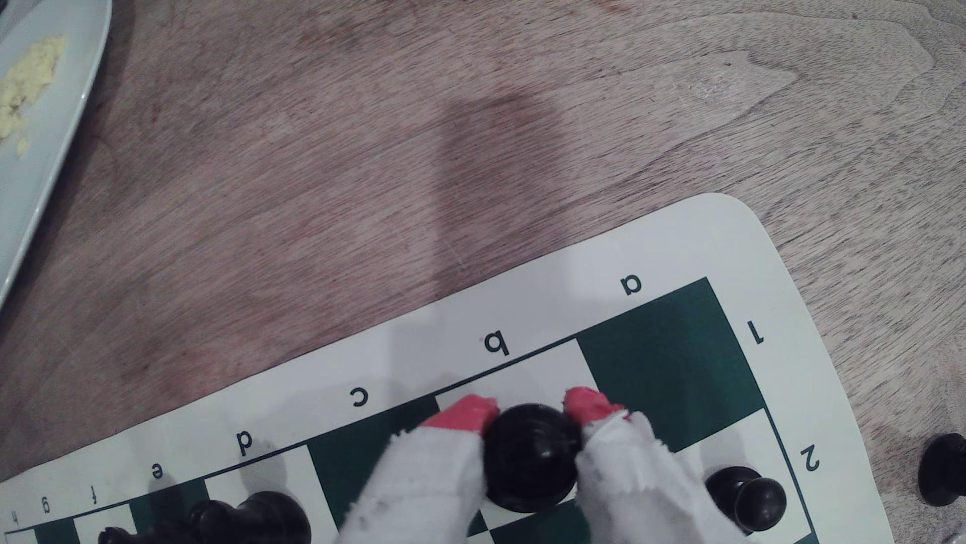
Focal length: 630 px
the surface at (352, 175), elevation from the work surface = 0.0 inches.
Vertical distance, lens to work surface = 5.9 inches.
